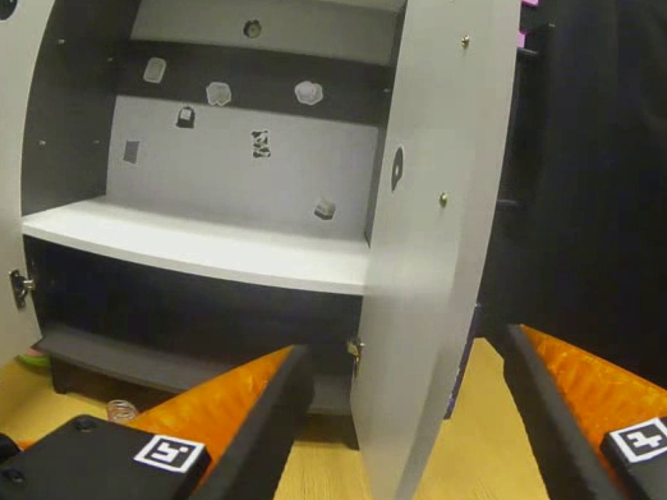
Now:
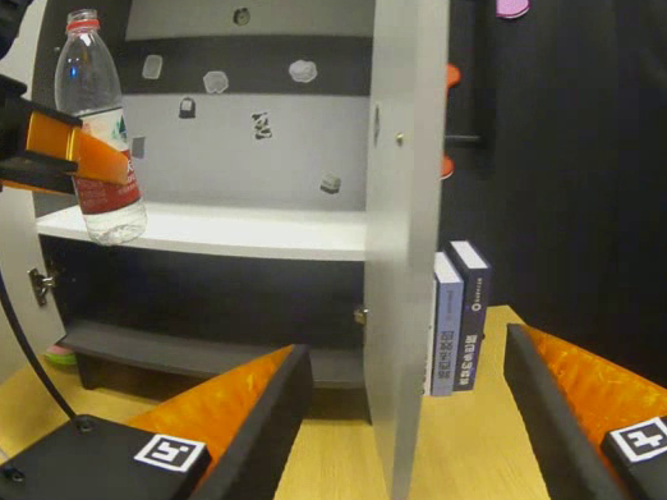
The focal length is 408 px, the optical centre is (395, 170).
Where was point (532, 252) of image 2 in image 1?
[512, 287]
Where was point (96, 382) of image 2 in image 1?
[68, 388]
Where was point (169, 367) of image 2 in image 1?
[147, 381]
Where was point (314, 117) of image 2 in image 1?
[315, 140]
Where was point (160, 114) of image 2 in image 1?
[157, 120]
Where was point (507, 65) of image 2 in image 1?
hidden
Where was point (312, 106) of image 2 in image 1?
[314, 129]
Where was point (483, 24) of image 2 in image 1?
hidden
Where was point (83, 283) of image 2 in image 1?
[63, 289]
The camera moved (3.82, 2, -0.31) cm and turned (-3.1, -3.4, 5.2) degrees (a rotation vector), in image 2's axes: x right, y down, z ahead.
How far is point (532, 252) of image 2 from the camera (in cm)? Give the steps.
In image 1: (512, 287)
Lens distortion: too large to triangulate
Estimated depth: about 100.3 cm
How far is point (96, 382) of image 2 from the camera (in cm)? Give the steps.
In image 1: (68, 388)
Lens distortion: too large to triangulate
Estimated depth: about 46.9 cm
